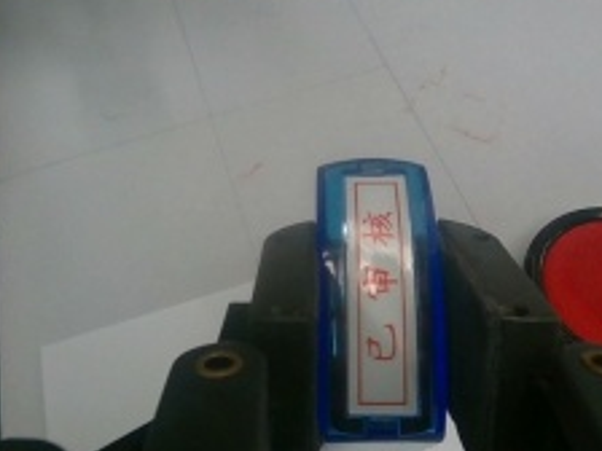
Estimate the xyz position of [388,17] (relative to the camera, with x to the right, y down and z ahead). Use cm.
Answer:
(4.7, -11.1, 31.3)

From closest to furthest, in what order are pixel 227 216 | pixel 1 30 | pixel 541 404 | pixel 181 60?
pixel 541 404
pixel 227 216
pixel 181 60
pixel 1 30

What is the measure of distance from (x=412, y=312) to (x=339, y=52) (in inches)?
9.38

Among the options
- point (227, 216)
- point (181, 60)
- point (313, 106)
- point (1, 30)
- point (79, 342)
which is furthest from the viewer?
point (1, 30)

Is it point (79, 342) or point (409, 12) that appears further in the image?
point (409, 12)

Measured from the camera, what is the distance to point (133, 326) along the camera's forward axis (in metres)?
0.232

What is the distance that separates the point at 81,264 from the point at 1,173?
0.072m

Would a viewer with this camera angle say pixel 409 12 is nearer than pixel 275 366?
No

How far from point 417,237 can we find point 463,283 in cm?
1.2

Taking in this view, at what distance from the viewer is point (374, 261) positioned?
91 mm

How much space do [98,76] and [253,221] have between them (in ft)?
0.424

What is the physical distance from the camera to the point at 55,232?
26.1cm

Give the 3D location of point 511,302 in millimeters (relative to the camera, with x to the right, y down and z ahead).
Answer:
(28, 10, 76)

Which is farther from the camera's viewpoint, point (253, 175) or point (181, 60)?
point (181, 60)

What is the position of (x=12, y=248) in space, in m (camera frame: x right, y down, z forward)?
(-0.126, 0.010, 0.258)

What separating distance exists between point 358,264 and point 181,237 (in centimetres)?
17.2

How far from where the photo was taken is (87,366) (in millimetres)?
225

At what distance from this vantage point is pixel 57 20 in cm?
33.9

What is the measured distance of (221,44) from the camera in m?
0.315

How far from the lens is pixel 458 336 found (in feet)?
0.276

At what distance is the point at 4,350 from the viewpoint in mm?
232

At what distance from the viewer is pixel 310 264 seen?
91 mm
